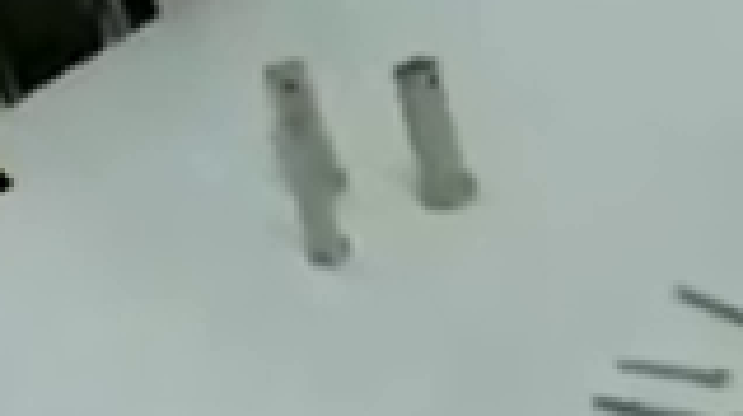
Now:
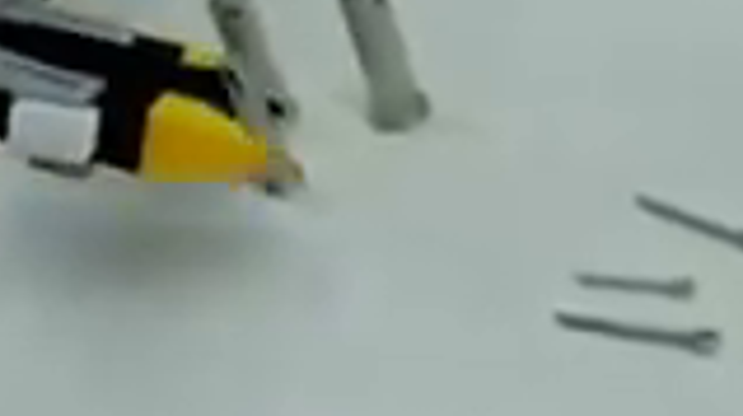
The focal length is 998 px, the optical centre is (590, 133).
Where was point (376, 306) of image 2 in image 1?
[416, 379]
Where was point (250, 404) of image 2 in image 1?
out of view
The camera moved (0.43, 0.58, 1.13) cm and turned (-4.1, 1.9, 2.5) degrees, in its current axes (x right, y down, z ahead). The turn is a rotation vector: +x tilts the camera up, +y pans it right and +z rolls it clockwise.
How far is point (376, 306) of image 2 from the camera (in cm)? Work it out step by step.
Match in image 1: (416, 379)
Lens distortion: too large to triangulate
Estimated depth ≈ 33.2 cm
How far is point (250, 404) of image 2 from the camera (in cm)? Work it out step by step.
Match in image 1: out of view, so can't triangulate
Estimated depth ≈ 30.2 cm
